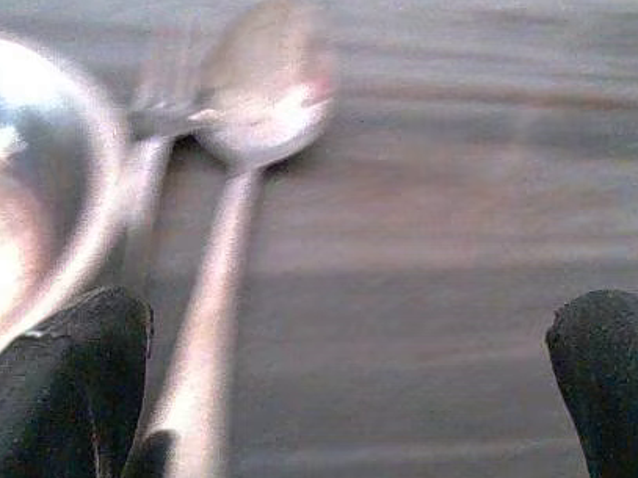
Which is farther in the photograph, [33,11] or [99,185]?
[33,11]

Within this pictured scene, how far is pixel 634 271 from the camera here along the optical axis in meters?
0.167

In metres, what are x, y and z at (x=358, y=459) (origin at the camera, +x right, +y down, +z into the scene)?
(0.007, 0.042, 0.117)

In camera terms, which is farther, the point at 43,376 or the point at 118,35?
the point at 118,35

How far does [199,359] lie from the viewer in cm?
12.6

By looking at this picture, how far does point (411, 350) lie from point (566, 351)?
0.147 feet

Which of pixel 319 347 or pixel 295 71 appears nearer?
pixel 319 347

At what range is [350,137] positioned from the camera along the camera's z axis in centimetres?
19.7

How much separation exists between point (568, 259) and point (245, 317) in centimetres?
8.7

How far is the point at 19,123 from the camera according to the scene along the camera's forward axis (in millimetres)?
157

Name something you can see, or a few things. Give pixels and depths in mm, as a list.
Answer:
- spoon (246, 129): 179 mm

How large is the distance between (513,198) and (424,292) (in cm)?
5.1

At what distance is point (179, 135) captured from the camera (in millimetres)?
179

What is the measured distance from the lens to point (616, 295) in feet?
0.312

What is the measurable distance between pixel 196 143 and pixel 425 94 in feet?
0.286

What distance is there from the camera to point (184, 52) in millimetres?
220

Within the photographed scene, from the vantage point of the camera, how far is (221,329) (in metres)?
0.133

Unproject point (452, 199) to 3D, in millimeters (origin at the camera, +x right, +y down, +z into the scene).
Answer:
(37, -11, 181)
